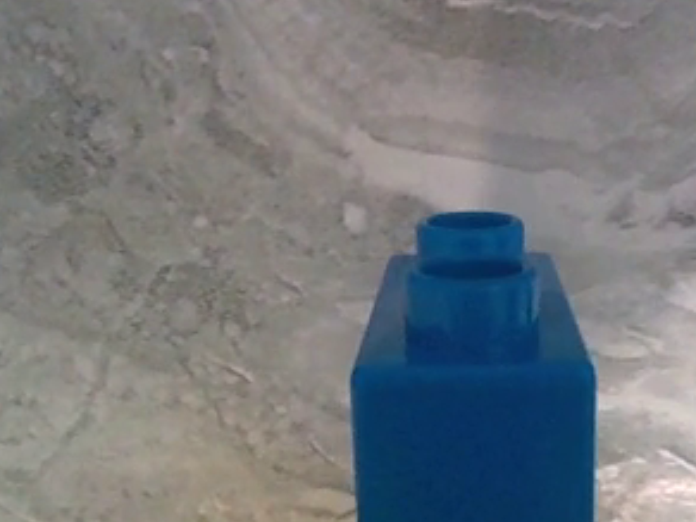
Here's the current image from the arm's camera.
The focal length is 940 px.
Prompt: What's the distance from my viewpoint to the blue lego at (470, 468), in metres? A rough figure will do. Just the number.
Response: 0.06

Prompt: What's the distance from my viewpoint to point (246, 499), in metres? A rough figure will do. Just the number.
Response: 0.10

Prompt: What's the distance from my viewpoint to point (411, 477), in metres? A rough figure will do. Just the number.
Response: 0.06

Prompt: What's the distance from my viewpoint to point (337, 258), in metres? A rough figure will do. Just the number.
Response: 0.09

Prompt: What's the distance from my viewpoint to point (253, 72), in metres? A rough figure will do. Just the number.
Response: 0.09

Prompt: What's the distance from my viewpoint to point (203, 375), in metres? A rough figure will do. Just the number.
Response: 0.10

